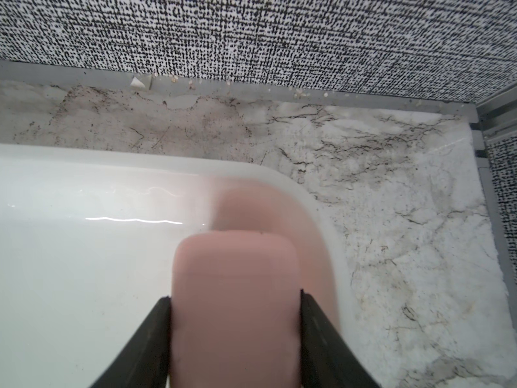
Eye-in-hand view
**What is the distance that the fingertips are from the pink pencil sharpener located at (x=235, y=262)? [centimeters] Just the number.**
3.0

